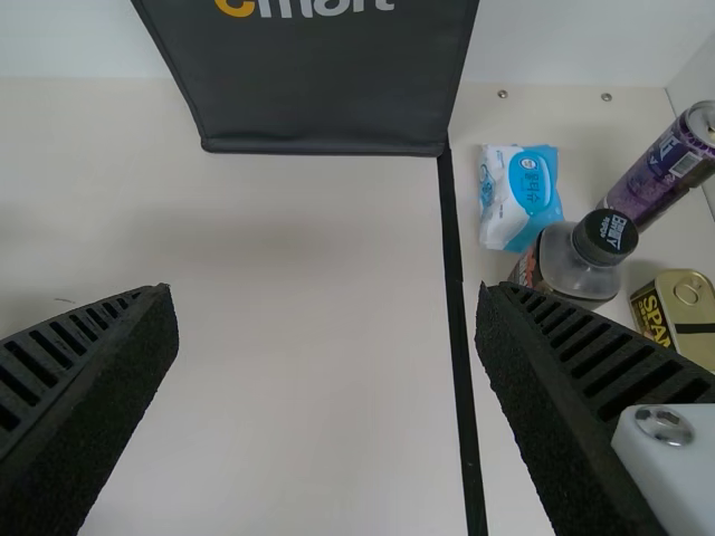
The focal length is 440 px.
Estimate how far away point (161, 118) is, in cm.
56.7
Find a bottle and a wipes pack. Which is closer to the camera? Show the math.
Bottle: at (575, 262), depth ≈ 33.3 cm
Wipes pack: at (520, 195), depth ≈ 45.8 cm
Depths: 33.3 < 45.8
Answer: bottle
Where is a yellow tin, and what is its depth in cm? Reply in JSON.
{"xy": [676, 313], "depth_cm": 41.8}
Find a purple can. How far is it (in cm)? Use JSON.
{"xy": [665, 168], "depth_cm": 40.7}
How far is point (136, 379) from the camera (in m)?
0.092
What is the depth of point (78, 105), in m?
0.576
